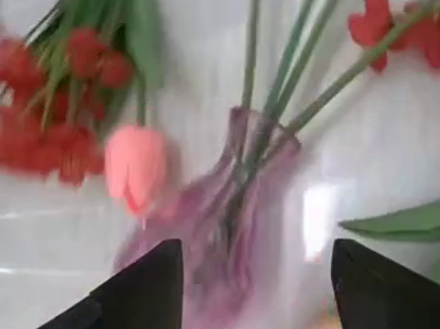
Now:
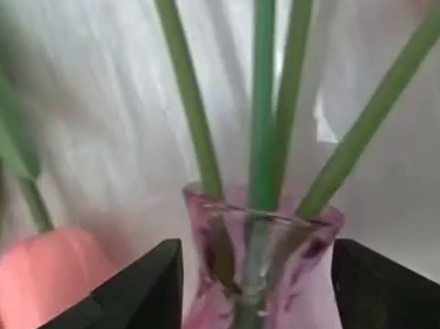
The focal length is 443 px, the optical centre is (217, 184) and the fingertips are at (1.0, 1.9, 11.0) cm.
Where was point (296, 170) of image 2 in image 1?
[288, 113]
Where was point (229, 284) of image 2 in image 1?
[239, 159]
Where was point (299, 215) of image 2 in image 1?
[286, 130]
